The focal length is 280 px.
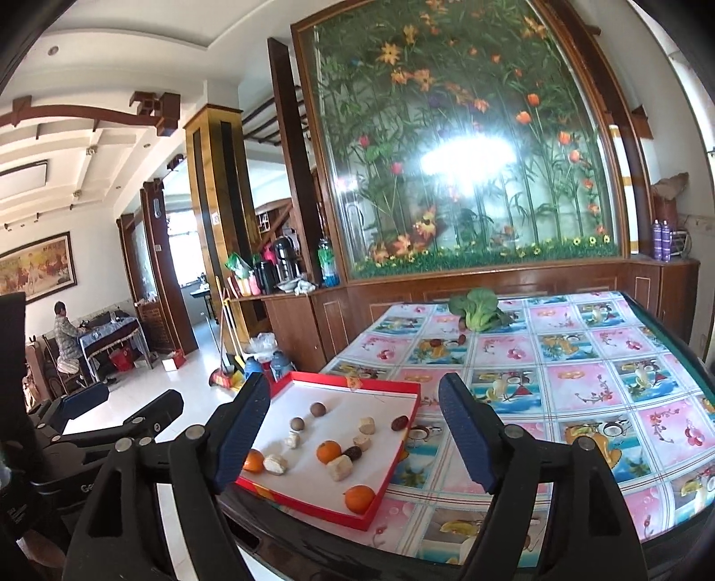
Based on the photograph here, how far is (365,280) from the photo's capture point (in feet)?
5.610

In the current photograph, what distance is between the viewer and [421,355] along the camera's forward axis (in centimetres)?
57.8

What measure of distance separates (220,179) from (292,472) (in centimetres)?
235.7

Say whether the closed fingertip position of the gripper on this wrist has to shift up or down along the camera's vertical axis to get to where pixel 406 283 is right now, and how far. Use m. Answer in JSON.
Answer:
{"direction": "up", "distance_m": 0.146}

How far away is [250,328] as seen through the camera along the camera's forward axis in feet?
7.311

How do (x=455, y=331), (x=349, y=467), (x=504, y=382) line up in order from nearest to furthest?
(x=349, y=467) → (x=504, y=382) → (x=455, y=331)

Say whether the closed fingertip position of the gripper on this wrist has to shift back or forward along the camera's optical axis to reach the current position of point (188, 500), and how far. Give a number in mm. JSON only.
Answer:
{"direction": "back", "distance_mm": 82}

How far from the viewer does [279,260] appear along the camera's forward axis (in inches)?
79.37

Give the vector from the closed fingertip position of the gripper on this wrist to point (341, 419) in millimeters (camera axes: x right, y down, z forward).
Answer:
(-21, 145, 273)

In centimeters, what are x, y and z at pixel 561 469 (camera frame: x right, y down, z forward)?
(6.5, 5.3, 5.6)

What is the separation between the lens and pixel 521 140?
3.674 ft

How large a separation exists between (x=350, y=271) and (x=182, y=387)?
6.719ft

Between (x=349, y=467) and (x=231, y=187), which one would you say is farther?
(x=231, y=187)

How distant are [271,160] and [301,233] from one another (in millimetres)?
3401

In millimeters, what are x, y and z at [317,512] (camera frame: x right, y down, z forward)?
(-38, 217, 223)

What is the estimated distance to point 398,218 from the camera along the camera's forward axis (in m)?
1.570

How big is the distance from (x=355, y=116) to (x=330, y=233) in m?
0.798

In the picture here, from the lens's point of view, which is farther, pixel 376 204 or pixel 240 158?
pixel 240 158

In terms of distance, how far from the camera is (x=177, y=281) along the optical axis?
10.559 feet

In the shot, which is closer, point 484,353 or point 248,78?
point 484,353

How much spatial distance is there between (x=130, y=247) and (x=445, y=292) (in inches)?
193.08

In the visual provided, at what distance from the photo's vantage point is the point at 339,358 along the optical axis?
61.7cm

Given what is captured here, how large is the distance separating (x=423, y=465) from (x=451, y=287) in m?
1.287

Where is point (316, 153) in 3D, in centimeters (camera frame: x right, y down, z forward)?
(-24.6, -96.7, 160.0)

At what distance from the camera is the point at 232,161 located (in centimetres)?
206.8

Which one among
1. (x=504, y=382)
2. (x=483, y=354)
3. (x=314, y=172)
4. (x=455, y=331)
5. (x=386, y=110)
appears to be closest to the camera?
(x=504, y=382)

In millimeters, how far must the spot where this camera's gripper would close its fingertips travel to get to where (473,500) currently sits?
227
